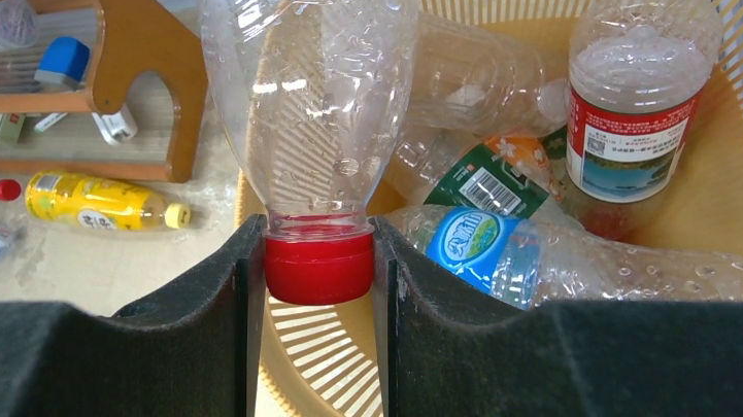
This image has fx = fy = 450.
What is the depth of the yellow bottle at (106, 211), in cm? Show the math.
True size: about 6.1 cm
Opposite edges: (103, 229), (112, 180)
Apparent size = sqrt((112 - 103)^2 + (229 - 180)^2) = 50 px
Distance from the camera = focal length * true size / apparent size = 450 * 6.1 / 50 = 54.9 cm
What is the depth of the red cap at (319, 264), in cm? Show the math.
True size: about 1.7 cm
Opposite edges: (318, 240), (321, 304)
Apparent size = sqrt((321 - 318)^2 + (304 - 240)^2) = 64 px
Distance from the camera = focal length * true size / apparent size = 450 * 1.7 / 64 = 12.0 cm
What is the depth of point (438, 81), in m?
0.256
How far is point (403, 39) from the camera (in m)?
0.119
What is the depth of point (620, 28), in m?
0.225
